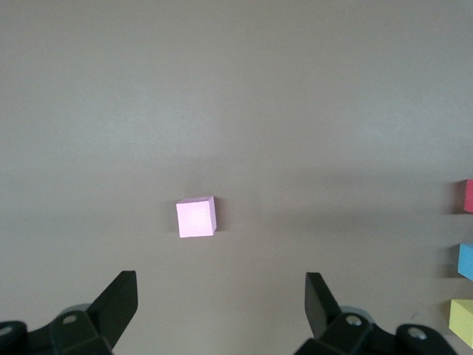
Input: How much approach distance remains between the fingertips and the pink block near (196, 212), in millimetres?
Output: 340mm.
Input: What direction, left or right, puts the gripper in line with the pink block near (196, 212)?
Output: Left.
